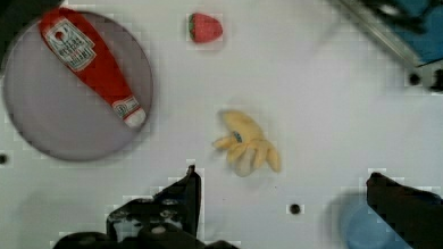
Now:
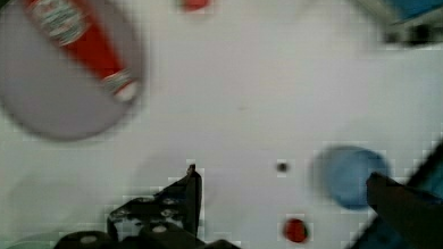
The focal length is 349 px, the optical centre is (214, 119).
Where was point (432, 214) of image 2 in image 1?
on the gripper
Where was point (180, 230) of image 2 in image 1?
on the gripper
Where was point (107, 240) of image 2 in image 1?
on the gripper
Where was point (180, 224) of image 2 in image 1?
on the gripper
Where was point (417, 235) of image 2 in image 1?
on the gripper
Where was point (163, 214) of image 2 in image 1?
on the gripper
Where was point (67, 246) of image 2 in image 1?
on the gripper
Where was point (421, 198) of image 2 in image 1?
on the gripper
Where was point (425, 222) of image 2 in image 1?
on the gripper
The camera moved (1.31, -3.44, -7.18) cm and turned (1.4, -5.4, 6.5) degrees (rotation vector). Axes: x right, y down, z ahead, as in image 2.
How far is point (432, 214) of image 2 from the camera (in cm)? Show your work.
In image 1: it moves with the camera, so can't triangulate
Depth by eye ≈ 12.7 cm
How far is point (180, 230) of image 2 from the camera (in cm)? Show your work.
In image 1: it moves with the camera, so can't triangulate
Depth by eye ≈ 10.1 cm
